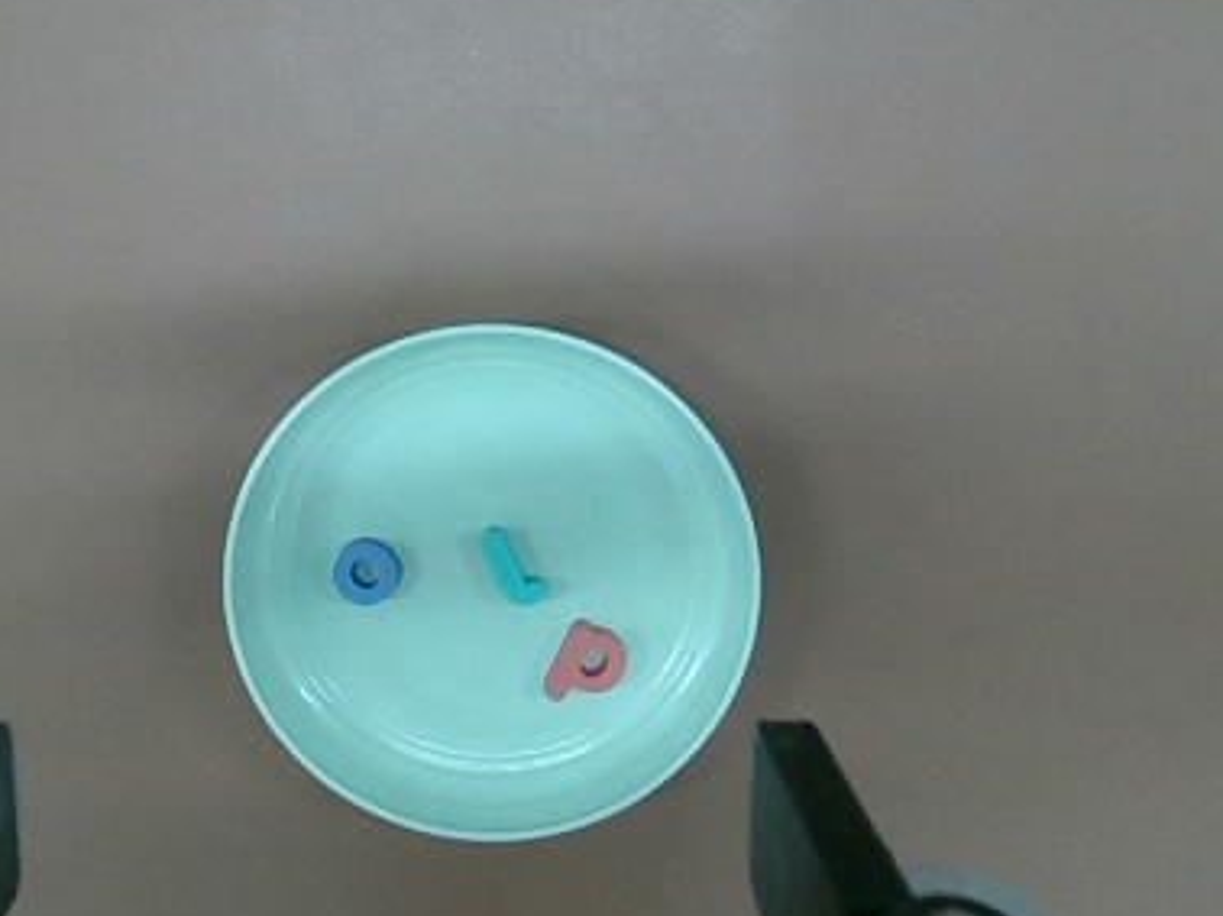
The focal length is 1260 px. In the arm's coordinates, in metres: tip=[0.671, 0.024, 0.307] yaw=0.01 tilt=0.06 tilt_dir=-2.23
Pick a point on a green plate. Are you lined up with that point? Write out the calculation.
Green plate: at (545, 496)
Going straight down, the gripper lands at: (470, 334)
Gap right in the image ≈ 0.026 m
Gap up in the image ≈ -0.066 m
Image right, in the arm's axes = (cos(yaw), sin(yaw)) = (cos(0.01), sin(0.01)) = (1.000, 0.010)
Image up, in the arm's axes = (-sin(yaw), cos(yaw)) = (-0.010, 1.000)
Move = gap right × image right + gap up × image up = 0.026 × (1.000, 0.010) + (-0.066) × (-0.010, 1.000) = (0.027, -0.066) m
Target = tip + move = (0.671, 0.024) + (0.027, -0.066) = (0.698, -0.042) m
Distance to move = √(0.027² + (-0.066)²) = 0.071 m
Lined up (within 0.02 m)? 0.071 ≥ 0.02, so no
